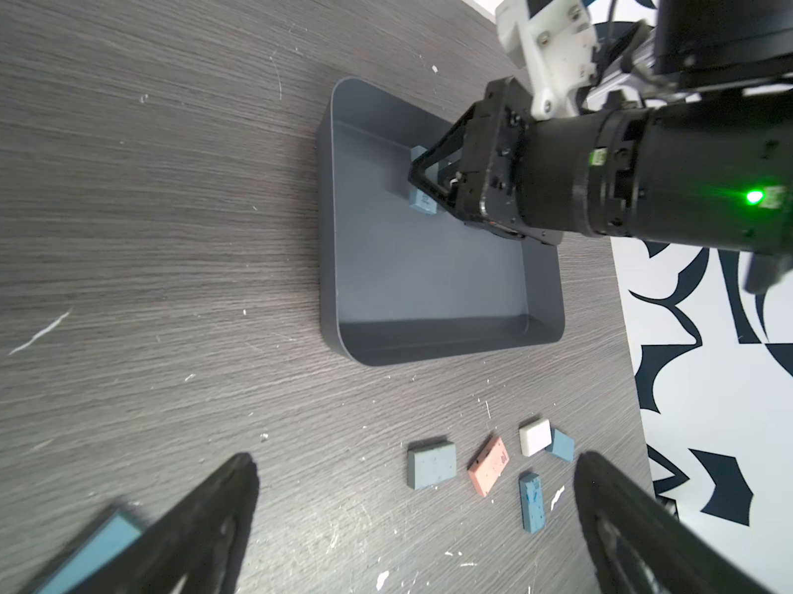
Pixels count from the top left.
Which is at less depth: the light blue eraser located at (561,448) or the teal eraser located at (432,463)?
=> the teal eraser
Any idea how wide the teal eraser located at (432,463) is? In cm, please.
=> 2.9 cm
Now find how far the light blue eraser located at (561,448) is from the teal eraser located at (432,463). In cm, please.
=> 20.2 cm
